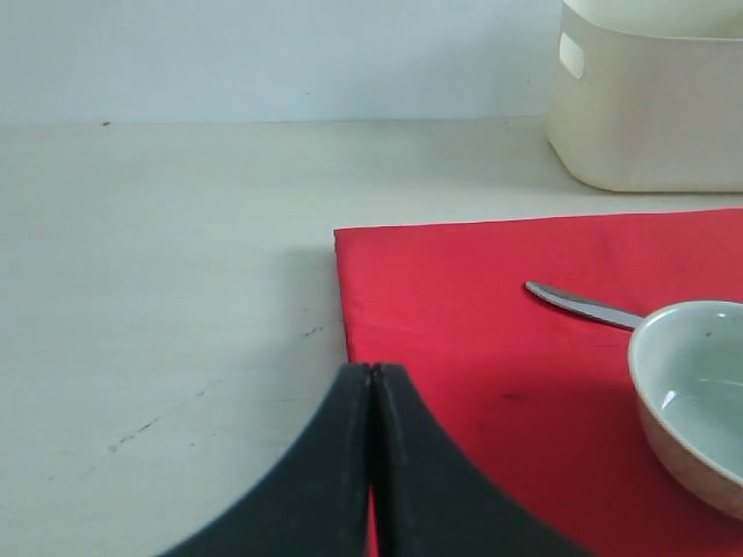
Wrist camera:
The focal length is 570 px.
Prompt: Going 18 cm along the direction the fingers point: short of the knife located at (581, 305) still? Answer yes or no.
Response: yes

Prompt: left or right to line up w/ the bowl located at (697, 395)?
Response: right

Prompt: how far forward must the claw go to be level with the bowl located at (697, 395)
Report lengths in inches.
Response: 6.4 in

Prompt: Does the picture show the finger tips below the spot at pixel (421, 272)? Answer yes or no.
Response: yes

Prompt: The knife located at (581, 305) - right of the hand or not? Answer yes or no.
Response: yes

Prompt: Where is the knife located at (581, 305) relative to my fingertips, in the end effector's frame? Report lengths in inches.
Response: right: 5.2 in, then down: 3.5 in, then forward: 9.0 in

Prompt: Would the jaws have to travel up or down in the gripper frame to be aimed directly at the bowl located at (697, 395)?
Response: down

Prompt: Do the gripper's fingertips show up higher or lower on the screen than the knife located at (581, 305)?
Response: lower

